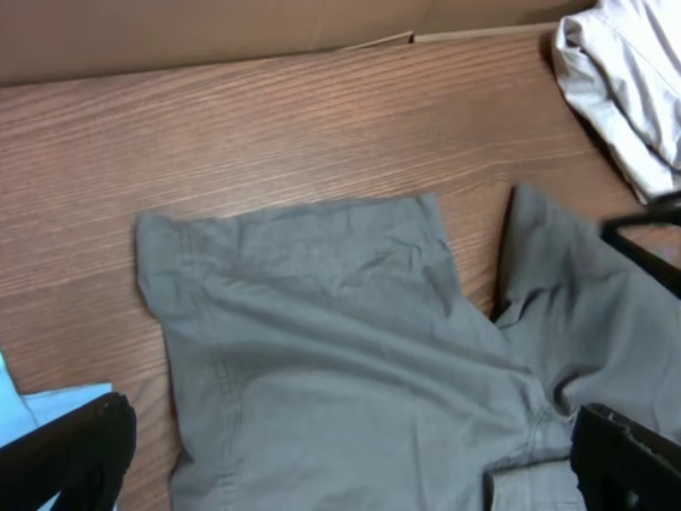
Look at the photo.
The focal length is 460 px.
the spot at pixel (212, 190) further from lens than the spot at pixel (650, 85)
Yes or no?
No

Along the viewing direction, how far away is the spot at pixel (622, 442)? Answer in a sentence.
The depth of the spot at pixel (622, 442) is 3.0 inches.

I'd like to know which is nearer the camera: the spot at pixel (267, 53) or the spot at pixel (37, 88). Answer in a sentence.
The nearer to the camera, of the spot at pixel (267, 53) and the spot at pixel (37, 88), is the spot at pixel (37, 88).

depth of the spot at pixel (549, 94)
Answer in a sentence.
The distance from the camera to the spot at pixel (549, 94) is 21.6 inches.

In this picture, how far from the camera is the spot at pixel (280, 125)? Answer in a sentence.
In camera coordinates, the spot at pixel (280, 125) has a depth of 17.2 inches.

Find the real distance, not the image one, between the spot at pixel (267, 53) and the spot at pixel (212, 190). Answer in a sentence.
As the crow flies, the spot at pixel (267, 53) to the spot at pixel (212, 190) is 6.0 inches.

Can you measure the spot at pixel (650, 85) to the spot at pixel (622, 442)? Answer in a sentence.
The Euclidean distance from the spot at pixel (650, 85) to the spot at pixel (622, 442) measures 22.5 inches.

